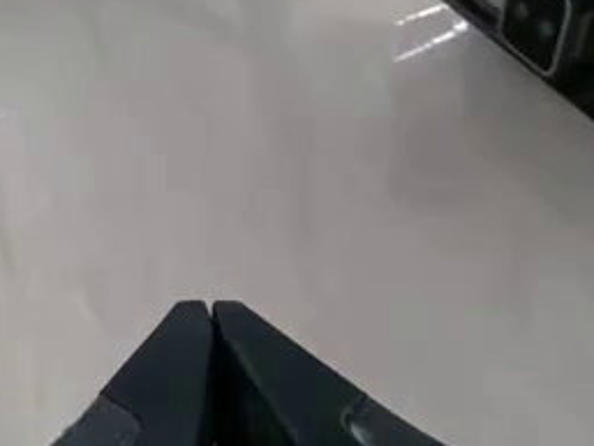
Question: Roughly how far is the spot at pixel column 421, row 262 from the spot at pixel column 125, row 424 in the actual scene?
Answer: approximately 27.8 cm

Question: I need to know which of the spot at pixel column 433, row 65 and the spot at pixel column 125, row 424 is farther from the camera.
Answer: the spot at pixel column 433, row 65

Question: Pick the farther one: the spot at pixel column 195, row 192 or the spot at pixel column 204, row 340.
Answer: the spot at pixel column 195, row 192

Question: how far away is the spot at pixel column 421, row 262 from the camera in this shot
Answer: approximately 33.7 cm

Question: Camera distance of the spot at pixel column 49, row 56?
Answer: approximately 48.2 cm

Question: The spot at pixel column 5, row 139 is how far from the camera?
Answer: approximately 42.5 cm

